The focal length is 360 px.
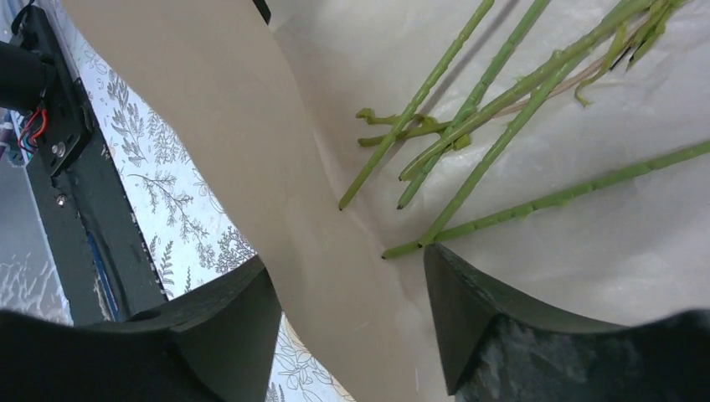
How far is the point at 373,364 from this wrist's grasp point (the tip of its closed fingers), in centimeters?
7.5

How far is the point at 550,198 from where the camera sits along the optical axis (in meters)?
0.171

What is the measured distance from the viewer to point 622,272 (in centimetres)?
15.7

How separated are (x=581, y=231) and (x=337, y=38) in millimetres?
176

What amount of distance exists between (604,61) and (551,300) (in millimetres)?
112

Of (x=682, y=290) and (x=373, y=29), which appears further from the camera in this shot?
(x=373, y=29)

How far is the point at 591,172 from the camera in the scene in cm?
16.4

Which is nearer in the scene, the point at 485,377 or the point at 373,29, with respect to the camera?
the point at 485,377

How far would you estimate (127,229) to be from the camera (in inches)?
12.25

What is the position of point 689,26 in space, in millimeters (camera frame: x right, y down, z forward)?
(140, -75, 152)

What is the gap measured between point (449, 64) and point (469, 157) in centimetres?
5.3

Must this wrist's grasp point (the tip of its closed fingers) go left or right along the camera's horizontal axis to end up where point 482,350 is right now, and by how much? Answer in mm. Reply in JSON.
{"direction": "right", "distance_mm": 29}

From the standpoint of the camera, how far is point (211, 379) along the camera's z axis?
7.5 cm

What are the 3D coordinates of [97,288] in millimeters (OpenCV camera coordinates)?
(-233, 74, 319)

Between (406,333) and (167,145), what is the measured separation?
240 mm

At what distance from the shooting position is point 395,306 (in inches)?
7.91

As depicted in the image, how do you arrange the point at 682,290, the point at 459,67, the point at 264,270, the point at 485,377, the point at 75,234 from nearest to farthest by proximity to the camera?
the point at 485,377
the point at 264,270
the point at 682,290
the point at 459,67
the point at 75,234

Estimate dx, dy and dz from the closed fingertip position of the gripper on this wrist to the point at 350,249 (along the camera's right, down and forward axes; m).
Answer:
(-0.004, 0.006, 0.049)

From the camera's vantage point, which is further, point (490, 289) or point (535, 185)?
point (535, 185)

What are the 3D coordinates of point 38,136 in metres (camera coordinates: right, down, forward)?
(-0.331, -0.071, 0.371)

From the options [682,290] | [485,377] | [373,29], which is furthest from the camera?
[373,29]

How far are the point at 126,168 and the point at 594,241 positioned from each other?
13.82 inches

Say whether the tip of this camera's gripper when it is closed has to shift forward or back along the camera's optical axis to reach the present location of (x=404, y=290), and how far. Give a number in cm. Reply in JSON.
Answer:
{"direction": "forward", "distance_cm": 5.1}

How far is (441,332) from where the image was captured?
124 mm

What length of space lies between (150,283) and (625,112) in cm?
33.5

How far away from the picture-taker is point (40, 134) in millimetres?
370

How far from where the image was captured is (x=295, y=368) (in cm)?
22.8
